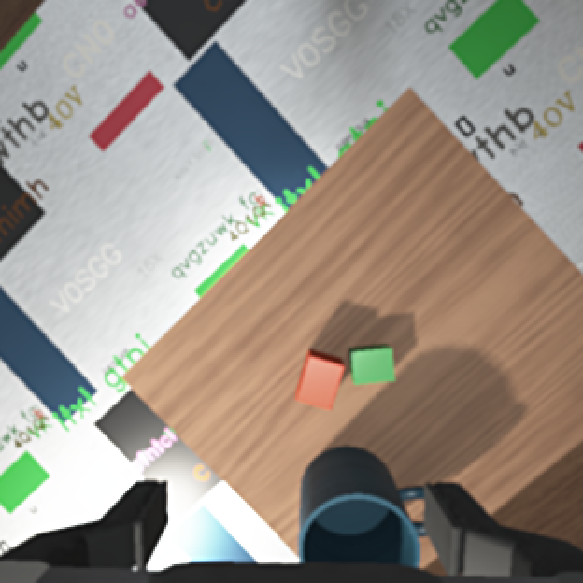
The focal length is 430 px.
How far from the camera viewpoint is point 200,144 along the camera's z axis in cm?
36.0

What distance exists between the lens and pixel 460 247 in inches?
13.88

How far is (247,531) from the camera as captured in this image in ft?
1.189

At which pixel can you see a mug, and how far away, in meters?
[355,520], 0.354 meters

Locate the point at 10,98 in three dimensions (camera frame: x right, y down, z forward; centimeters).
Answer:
(-23.3, -15.6, 36.6)

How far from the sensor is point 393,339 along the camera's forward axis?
0.355 metres

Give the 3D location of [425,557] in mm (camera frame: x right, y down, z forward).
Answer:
(116, 233, 356)

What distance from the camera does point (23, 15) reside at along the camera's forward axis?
1280 mm

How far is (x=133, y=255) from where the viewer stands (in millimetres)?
363

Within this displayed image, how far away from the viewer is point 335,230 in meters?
0.356

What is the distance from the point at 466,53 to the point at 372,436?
307 mm

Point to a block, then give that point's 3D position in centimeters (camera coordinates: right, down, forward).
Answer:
(320, 378), at (2.2, 6.8, 32.1)

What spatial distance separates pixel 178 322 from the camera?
36.2 centimetres
